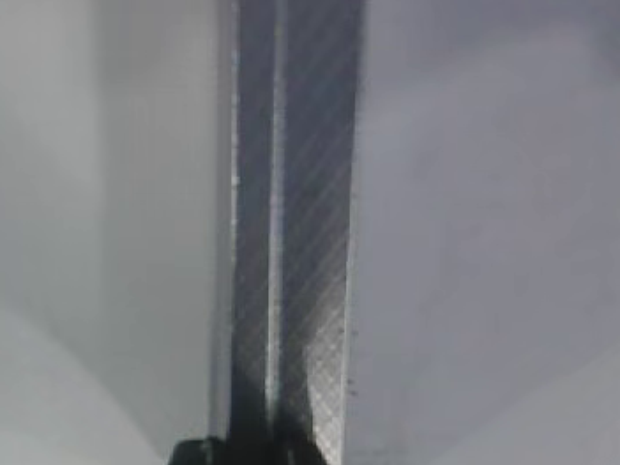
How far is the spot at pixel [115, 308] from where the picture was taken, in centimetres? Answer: ~12.2 centimetres.
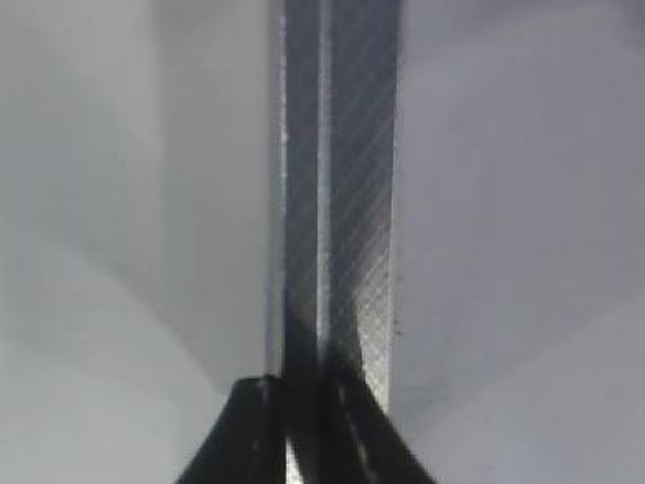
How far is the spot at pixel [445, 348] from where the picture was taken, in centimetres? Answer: ~13.1 centimetres.
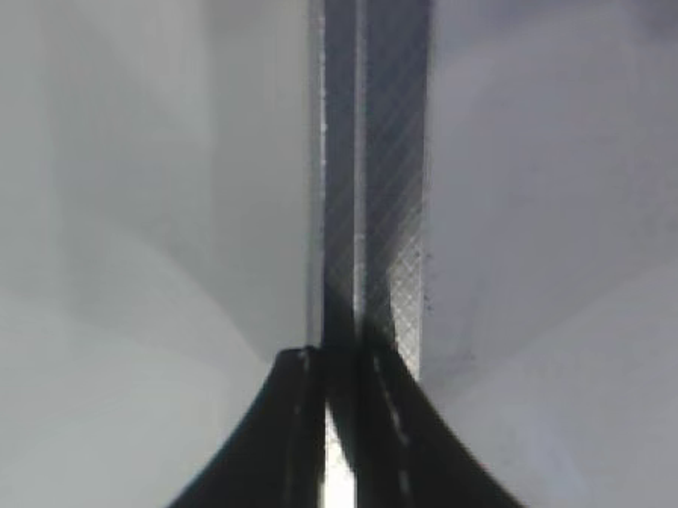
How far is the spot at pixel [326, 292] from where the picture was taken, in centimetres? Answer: ~12.6 centimetres.
